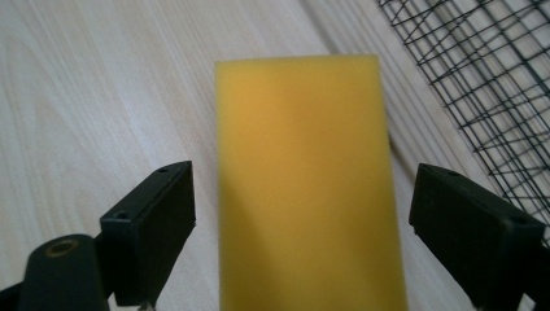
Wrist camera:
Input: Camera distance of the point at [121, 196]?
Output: ~5.5 inches.
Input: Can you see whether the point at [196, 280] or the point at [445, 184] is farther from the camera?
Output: The point at [196, 280].
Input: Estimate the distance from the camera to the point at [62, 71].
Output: ~5.9 inches.
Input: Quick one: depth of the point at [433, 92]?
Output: ~5.9 inches.
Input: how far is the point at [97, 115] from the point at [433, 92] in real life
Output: ~7.0 inches.
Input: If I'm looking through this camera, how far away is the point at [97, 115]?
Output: ~5.7 inches.
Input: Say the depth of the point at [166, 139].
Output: ~5.7 inches.
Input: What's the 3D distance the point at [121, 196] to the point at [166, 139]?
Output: ~1.4 inches.
